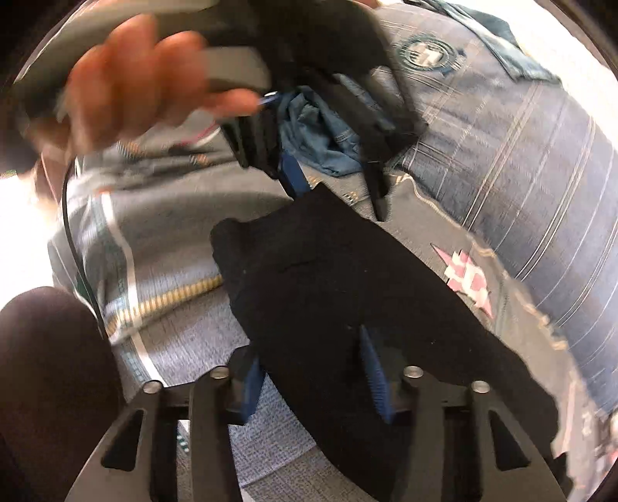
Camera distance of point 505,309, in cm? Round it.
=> about 21 centimetres
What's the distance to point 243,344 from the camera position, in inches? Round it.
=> about 5 inches
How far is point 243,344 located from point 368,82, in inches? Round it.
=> about 6 inches
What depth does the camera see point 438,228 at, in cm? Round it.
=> about 28 centimetres
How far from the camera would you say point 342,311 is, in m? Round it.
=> about 0.12 metres
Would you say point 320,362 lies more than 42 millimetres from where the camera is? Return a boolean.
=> true
